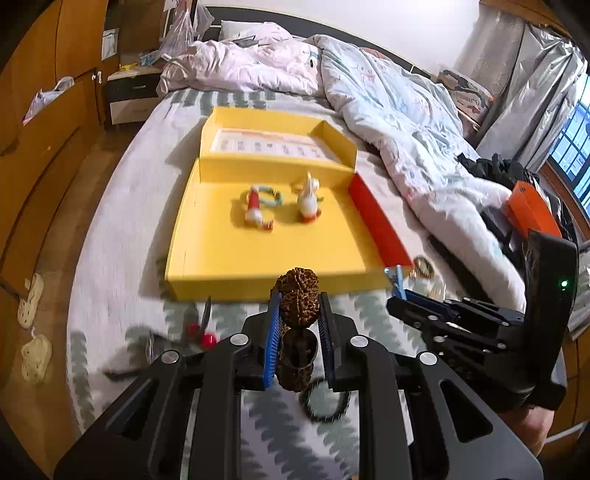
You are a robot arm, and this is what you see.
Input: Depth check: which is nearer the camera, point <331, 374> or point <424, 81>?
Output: point <331, 374>
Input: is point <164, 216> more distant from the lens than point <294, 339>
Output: Yes
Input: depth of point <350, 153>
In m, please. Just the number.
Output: 0.476
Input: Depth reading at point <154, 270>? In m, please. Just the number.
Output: 0.270
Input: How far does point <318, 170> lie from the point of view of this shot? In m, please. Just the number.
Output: 0.449
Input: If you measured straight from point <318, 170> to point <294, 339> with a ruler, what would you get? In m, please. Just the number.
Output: 0.393
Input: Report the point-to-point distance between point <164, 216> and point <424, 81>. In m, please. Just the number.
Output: 1.923
